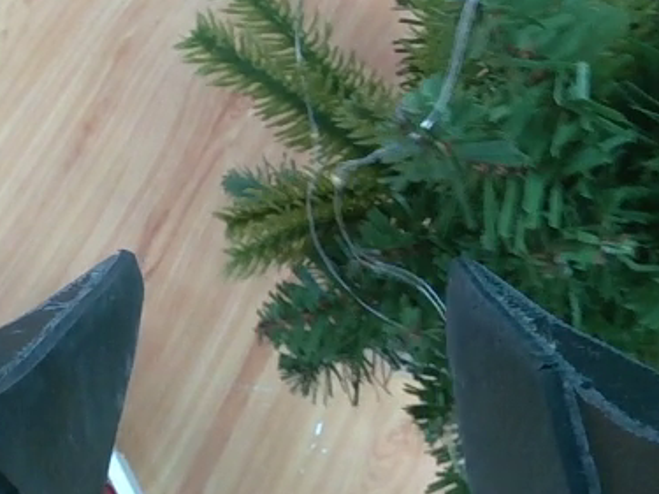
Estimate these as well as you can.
**camera to the point at (289, 60) distance pls
(in mm)**
180 mm.

**Tell me the distance between the point at (23, 440) and the point at (289, 60). (in mm)**
117 mm.

**i need the depth for the point at (23, 440)
(in mm)**
86 mm.

**Where along the depth axis is the point at (146, 447), counting from the camera, in mm?**
472 mm.

**Find the depth of the point at (122, 301). (in mm)**
135 mm.

**Would you say the point at (57, 143) or the point at (649, 87) is farther from the camera?**
The point at (57, 143).

